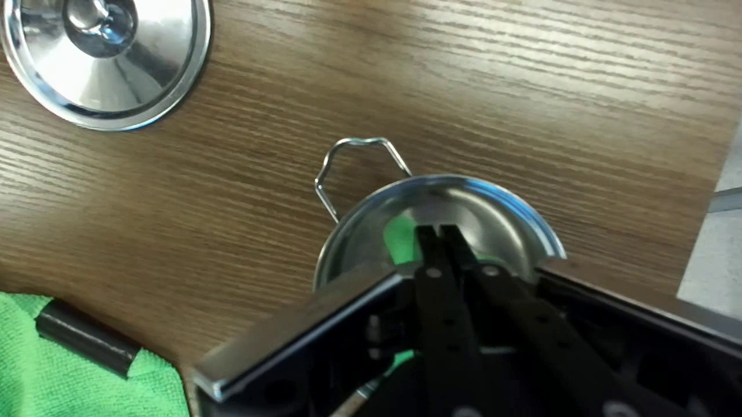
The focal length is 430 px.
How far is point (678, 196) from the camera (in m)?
0.182
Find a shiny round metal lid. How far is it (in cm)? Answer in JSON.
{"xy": [106, 55], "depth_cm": 19.0}
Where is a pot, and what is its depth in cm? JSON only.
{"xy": [444, 198], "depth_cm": 18.0}
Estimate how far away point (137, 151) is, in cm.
20.0
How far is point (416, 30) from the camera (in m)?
0.182
